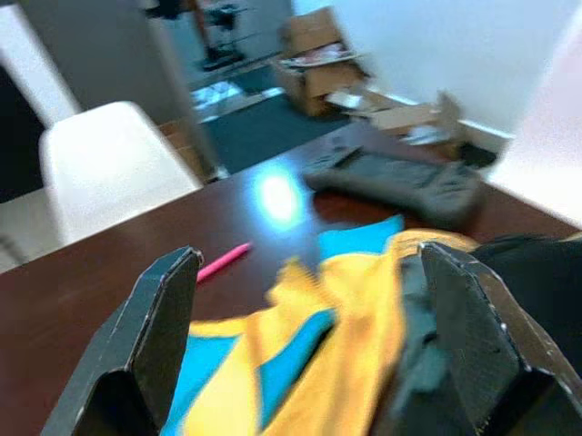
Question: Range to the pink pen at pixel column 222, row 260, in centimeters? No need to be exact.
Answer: About 40 centimeters.

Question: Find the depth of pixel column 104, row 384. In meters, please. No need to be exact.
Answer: About 0.06 meters.

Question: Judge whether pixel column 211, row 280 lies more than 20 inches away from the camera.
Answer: No.

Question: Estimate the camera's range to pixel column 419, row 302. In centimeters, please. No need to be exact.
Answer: About 28 centimeters.

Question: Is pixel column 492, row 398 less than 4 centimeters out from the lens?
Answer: No.

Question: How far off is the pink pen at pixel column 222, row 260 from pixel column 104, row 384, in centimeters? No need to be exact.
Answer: About 34 centimeters.

